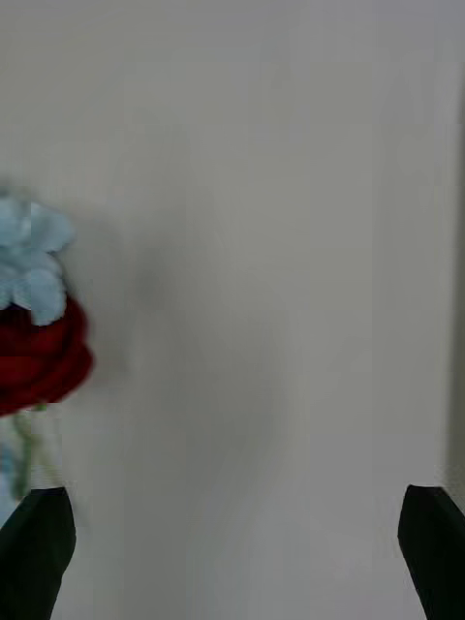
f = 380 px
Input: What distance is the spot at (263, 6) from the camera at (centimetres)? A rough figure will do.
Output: 20 centimetres
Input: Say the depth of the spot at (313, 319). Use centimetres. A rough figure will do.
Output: 24 centimetres
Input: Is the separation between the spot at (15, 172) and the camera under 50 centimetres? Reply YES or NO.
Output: YES
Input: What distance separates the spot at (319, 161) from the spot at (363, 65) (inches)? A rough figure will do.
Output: 2 inches
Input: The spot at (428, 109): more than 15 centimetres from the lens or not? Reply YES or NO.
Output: YES
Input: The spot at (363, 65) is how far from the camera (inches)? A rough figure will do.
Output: 8 inches
